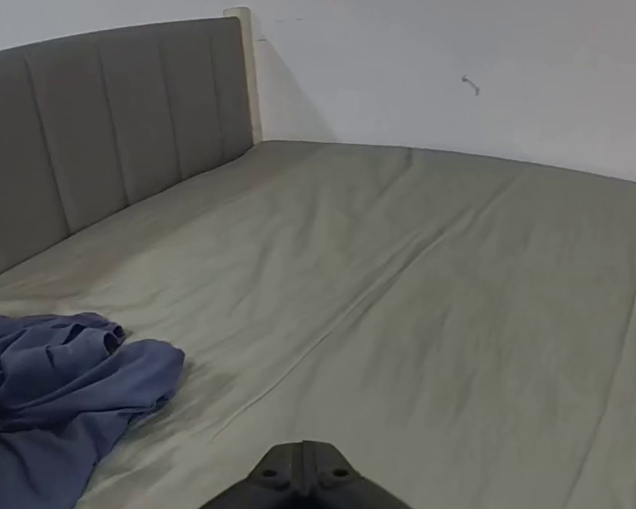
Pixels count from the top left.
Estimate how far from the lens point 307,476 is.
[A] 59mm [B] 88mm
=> [B] 88mm
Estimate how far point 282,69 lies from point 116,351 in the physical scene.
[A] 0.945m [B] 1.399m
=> [A] 0.945m
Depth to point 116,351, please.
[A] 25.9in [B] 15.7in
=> [B] 15.7in
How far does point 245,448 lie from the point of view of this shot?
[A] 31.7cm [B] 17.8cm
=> [A] 31.7cm
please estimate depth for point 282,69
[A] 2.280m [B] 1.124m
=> [B] 1.124m
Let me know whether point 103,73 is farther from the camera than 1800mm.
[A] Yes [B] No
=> [B] No
